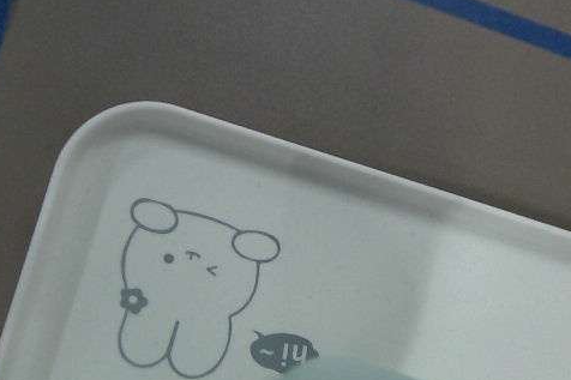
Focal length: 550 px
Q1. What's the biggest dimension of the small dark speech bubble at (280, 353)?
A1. 2.6 centimetres

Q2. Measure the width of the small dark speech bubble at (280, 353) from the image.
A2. 1.5 centimetres

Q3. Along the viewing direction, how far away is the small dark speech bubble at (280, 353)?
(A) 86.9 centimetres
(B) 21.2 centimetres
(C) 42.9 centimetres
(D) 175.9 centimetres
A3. B

